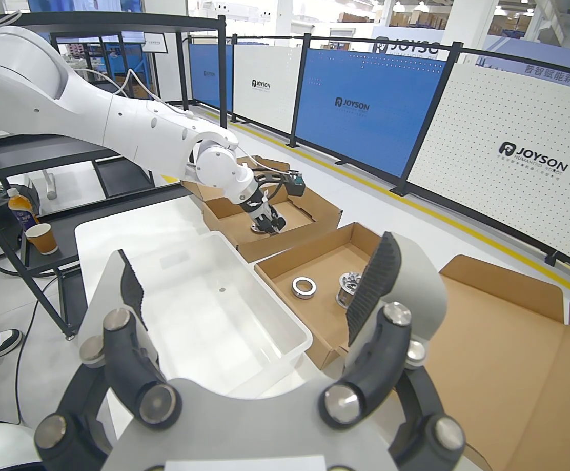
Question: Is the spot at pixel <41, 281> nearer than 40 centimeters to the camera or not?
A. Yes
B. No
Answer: B.

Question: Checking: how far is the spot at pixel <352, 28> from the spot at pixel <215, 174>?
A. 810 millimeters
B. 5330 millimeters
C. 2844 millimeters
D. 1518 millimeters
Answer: B.

